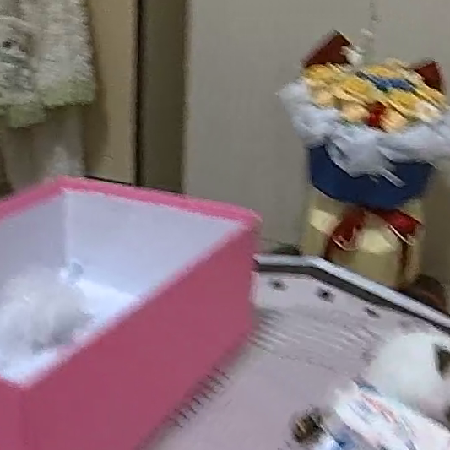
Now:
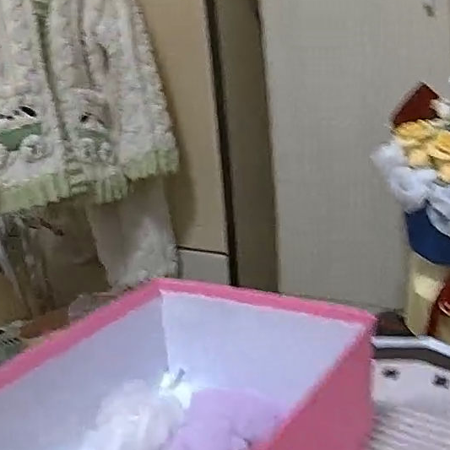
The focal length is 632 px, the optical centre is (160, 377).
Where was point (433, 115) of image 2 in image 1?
[343, 60]
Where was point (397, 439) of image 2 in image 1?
[278, 338]
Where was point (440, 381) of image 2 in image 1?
[324, 294]
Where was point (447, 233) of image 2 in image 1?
[345, 169]
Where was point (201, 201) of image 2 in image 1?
[113, 133]
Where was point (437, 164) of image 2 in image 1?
[341, 104]
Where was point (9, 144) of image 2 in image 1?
out of view
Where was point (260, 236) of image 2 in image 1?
[168, 171]
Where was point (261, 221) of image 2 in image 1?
[170, 156]
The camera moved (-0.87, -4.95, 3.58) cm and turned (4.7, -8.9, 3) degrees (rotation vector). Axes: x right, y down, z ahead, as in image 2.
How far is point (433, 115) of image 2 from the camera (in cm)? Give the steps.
Match in image 1: (343, 60)
Lens distortion: too large to triangulate
Estimated depth ≈ 80.2 cm
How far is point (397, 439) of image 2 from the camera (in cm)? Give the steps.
Match in image 1: (278, 338)
Lens distortion: too large to triangulate
Estimated depth ≈ 50.0 cm
